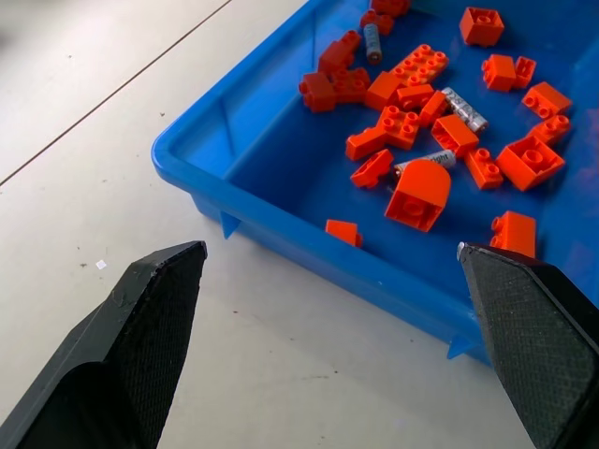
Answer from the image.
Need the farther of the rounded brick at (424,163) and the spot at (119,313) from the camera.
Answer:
I'd go with the rounded brick at (424,163).
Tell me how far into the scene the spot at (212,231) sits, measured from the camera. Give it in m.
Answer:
Estimated at 0.233 m.
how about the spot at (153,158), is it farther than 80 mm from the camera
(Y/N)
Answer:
Y
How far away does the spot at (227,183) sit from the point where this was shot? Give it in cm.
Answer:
It's roughly 18.6 cm from the lens.
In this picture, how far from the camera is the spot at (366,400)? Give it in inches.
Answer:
Somewhere near 7.4 in.
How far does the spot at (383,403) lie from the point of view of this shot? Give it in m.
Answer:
Roughly 0.188 m.
